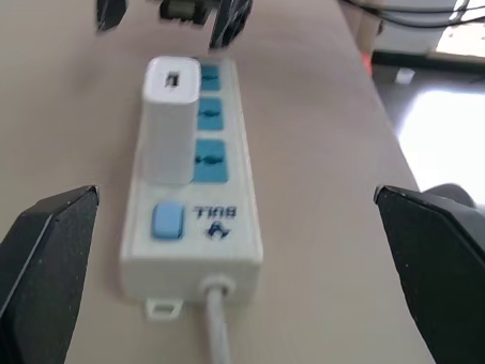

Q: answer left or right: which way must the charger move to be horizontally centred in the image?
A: Right
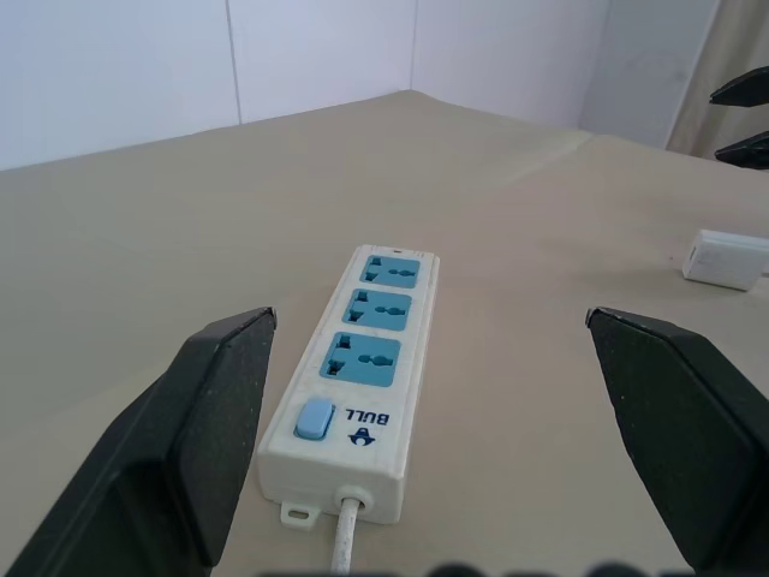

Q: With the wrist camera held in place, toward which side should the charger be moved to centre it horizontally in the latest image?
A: Left
